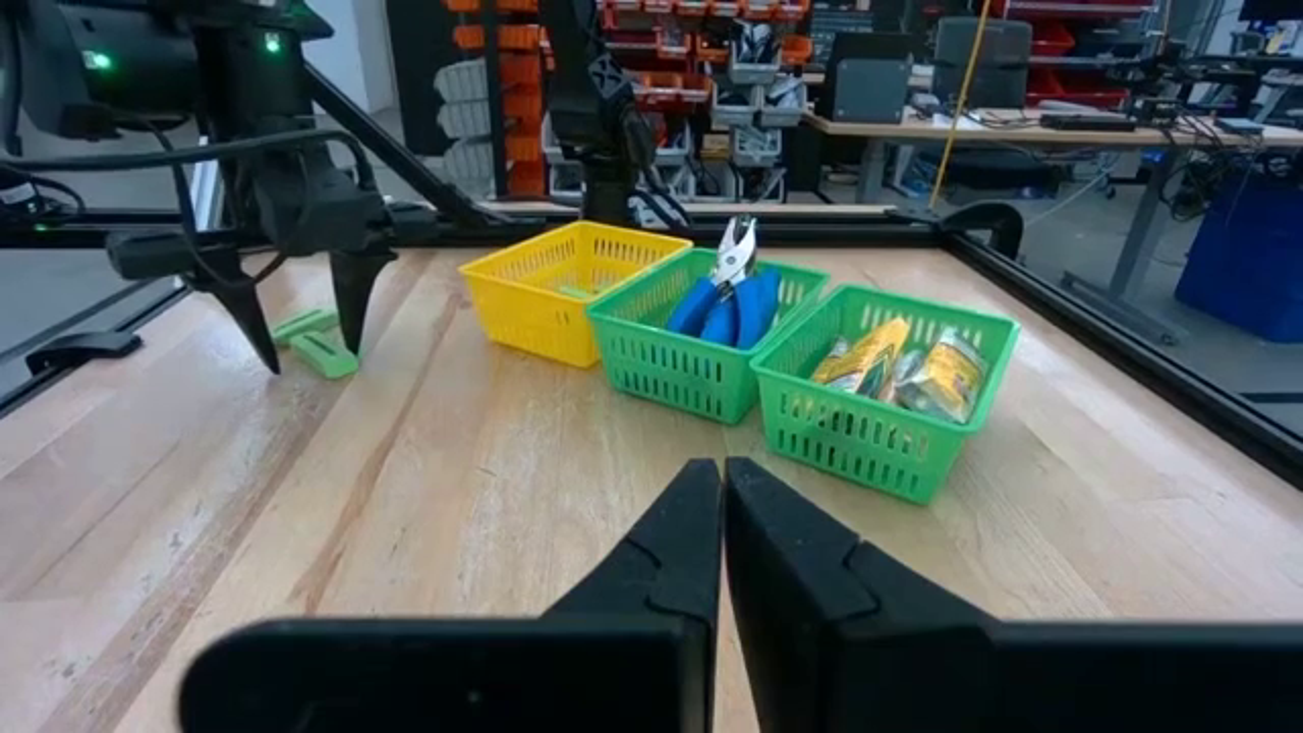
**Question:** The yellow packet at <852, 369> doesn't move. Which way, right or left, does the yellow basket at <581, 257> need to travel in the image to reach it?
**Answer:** right

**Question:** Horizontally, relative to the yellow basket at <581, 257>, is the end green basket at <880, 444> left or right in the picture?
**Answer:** right

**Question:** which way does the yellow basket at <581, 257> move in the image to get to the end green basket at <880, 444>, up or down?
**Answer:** down

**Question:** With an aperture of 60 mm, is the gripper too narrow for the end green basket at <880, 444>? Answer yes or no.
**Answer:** yes

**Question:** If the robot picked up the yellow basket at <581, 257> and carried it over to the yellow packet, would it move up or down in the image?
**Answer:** down

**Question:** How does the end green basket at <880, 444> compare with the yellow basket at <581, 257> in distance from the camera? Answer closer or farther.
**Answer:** closer

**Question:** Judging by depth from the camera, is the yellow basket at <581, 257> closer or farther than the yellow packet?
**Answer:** farther

